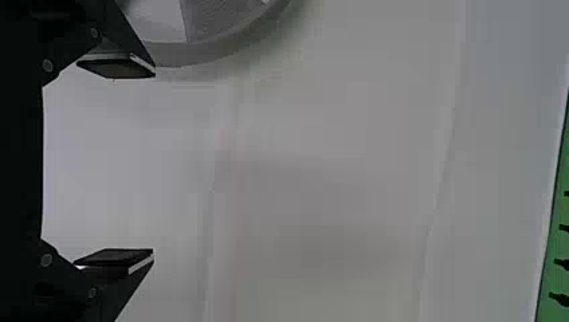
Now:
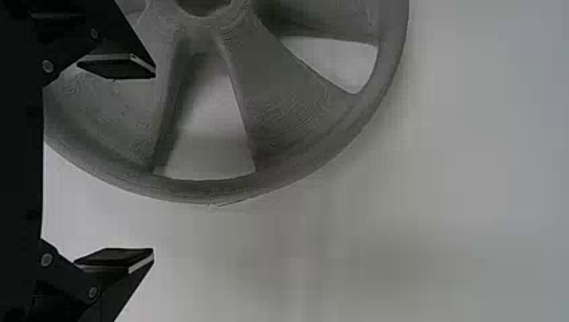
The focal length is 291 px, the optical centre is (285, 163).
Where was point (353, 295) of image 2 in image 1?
[254, 158]
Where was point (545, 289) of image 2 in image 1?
[385, 167]
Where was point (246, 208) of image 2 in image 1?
[177, 84]
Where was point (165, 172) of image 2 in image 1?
hidden
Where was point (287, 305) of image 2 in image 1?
[204, 160]
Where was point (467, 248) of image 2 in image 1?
[339, 135]
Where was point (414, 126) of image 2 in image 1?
[311, 42]
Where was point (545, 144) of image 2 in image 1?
[400, 69]
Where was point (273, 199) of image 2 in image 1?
[199, 80]
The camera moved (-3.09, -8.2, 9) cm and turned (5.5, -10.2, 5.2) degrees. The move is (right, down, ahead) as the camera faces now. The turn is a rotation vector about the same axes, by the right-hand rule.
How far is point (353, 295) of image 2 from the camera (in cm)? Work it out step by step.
Match in image 1: (254, 158)
Lens distortion: small
Corrected for the turn = (254, 158) rotated by (-5.5, 10.2, -5.2) degrees = (307, 186)
Parallax in y = 186 - 295 = -109 px
Pixels from centre = 186 - 163 = 23 px
Depth = (focal length * move down - pixels from centre * move ahead) / parallax = (291 * (-8.2) - 23 * 9) / (-109) = (-2386.2 - 207) / (-109) = -2593.2 / (-109) = 23.8 cm
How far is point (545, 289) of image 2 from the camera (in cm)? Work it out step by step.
Match in image 1: (385, 167)
Lens distortion: small
Corrected for the turn = (385, 167) rotated by (-5.5, 10.2, -5.2) degrees = (449, 184)
Parallax in y = 184 - 289 = -105 px
Pixels from centre = 184 - 163 = 21 px
Depth = (focal length * move down - pixels from centre * move ahead) / parallax = (291 * (-8.2) - 21 * 9) / (-105) = (-2386.2 - 189) / (-105) = -2575.2 / (-105) = 24.5 cm
